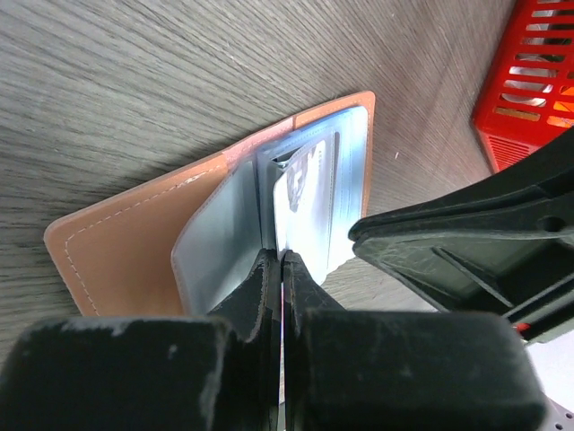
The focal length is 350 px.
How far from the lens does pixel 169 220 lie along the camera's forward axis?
0.114 metres

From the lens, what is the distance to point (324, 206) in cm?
17.7

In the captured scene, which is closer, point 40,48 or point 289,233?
point 40,48

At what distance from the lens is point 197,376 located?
0.031 meters

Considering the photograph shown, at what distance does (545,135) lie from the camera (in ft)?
1.098

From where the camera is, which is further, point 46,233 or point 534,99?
point 534,99

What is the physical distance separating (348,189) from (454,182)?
287 millimetres

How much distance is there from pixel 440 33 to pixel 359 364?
0.899 ft

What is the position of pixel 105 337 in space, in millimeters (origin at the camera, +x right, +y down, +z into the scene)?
(-17, 11, 32)

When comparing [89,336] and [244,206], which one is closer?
[89,336]

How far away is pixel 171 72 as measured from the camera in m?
0.102

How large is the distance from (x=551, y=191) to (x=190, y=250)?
0.159 meters

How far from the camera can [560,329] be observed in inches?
6.35

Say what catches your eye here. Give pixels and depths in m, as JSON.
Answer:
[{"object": "card holder", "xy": [117, 256], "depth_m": 0.104}]

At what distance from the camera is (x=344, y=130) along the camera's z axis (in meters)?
0.173

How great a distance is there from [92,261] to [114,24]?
6.3cm

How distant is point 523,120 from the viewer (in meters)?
0.346

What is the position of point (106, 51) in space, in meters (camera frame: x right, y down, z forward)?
(-0.045, -0.041, 0.087)
